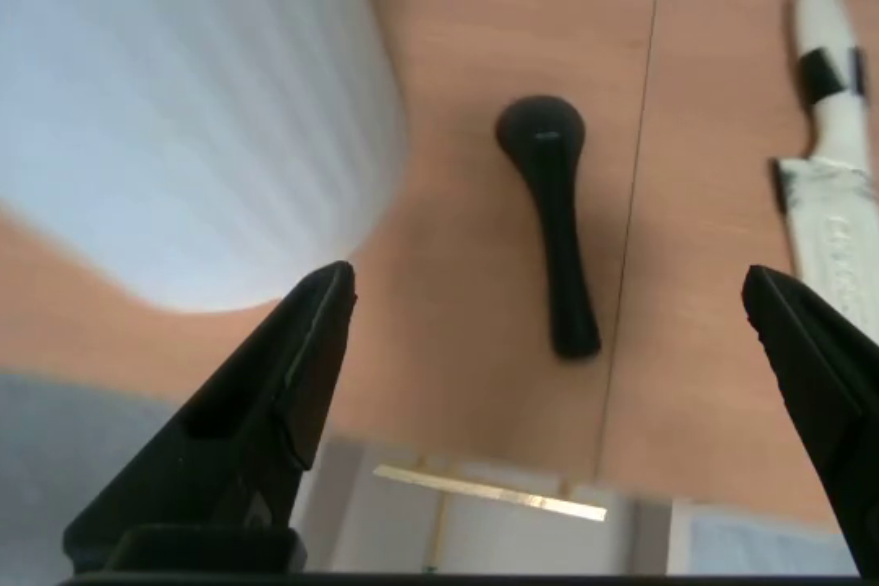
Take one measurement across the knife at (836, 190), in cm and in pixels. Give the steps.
Actual size: about 4.9 cm
Opposite edges: (778, 202), (872, 184)
Size in pixels = sqrt((872 - 778)^2 + (202 - 184)^2) = 96 px
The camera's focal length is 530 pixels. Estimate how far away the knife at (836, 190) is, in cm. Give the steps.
Depth = focal length * actual size / size in pixels = 530 * 4.9 / 96 = 27.1 cm
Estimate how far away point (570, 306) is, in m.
0.24
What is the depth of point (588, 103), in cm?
29.0
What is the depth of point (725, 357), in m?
0.23
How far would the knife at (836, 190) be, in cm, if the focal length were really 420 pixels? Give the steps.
Depth = focal length * actual size / size in pixels = 420 * 4.9 / 96 = 21.4 cm
